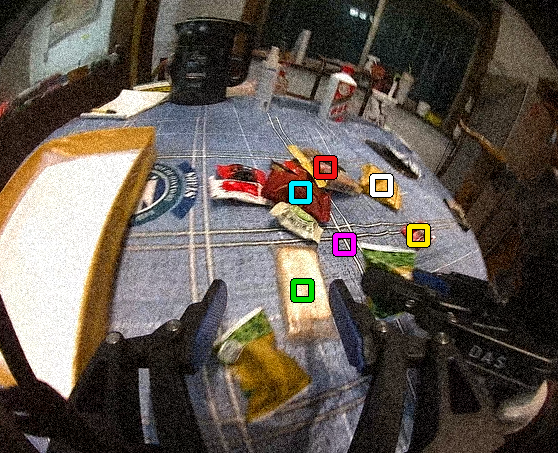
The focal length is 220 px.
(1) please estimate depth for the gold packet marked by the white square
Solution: 296 mm
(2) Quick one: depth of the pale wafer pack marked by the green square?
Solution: 167 mm
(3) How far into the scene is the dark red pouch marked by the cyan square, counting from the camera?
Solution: 220 mm
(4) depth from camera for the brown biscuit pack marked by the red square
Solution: 249 mm
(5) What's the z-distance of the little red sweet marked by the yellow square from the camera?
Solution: 253 mm
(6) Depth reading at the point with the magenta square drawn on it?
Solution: 221 mm
